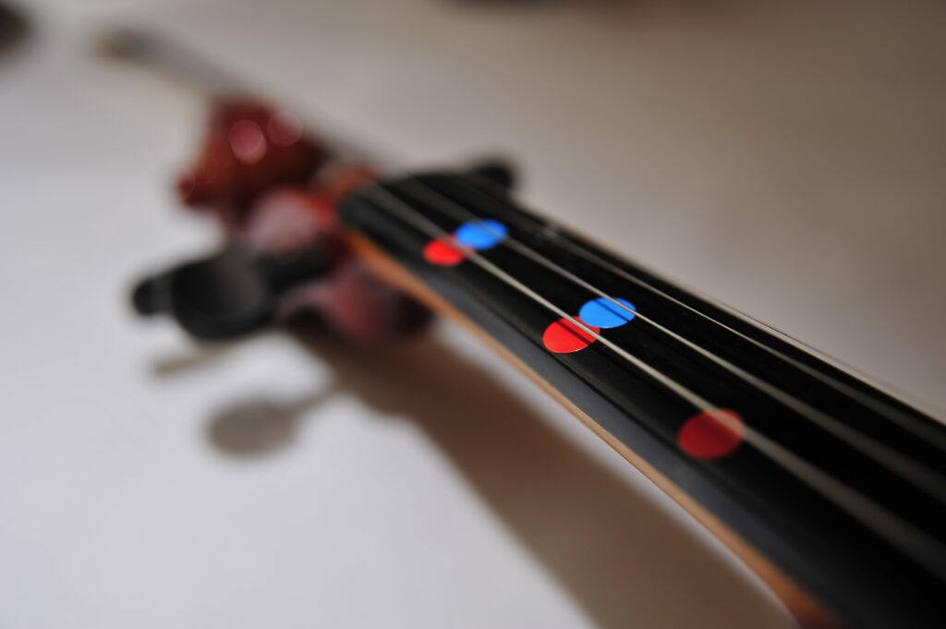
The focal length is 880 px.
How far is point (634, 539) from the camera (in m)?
0.14
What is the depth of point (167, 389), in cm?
17.3
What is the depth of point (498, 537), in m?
0.14
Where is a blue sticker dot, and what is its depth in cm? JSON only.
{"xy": [605, 312], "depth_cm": 12.3}
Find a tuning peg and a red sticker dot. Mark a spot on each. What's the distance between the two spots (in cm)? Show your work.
Tuning peg: pixel (226, 290), depth ≈ 15.7 cm
Red sticker dot: pixel (711, 434), depth ≈ 10.4 cm
Gap across the image ≈ 7.5 cm
Depth gap = 15.7 - 10.4 = 5.3 cm
Distance = sqrt(gap across the image^2 + depth gap^2) = sqrt(7.5^2 + 5.3^2) = 9.2 cm
